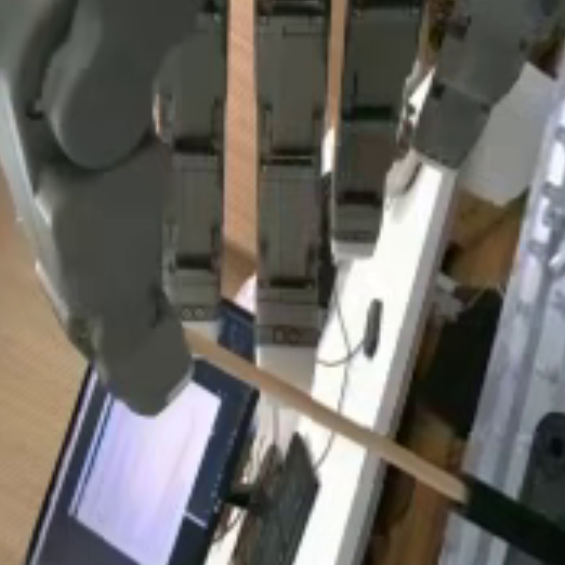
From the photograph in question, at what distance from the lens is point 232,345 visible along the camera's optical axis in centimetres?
84.5

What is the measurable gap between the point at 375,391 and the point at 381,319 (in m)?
0.084

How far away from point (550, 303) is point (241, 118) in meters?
2.383

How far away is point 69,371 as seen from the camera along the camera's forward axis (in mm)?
2418

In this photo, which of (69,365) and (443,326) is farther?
(69,365)

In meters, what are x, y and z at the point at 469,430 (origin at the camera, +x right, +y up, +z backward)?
(0.330, -0.197, -0.801)

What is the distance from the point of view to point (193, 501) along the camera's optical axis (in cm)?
82.4

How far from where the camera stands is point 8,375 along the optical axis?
2.365m

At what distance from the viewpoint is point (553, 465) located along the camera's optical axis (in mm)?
164

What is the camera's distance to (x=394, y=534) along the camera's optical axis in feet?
5.499

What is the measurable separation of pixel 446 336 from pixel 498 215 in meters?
0.861

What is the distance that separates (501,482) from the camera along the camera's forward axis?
7.79 inches

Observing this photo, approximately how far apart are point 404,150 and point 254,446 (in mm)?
682

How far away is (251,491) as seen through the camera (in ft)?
2.957

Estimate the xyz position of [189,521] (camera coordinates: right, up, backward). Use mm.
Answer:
(-172, -334, -822)

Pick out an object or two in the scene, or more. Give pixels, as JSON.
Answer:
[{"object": "chopstick", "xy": [332, 420]}]

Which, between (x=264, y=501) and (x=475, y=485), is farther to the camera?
(x=264, y=501)

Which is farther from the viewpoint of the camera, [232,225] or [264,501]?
[232,225]
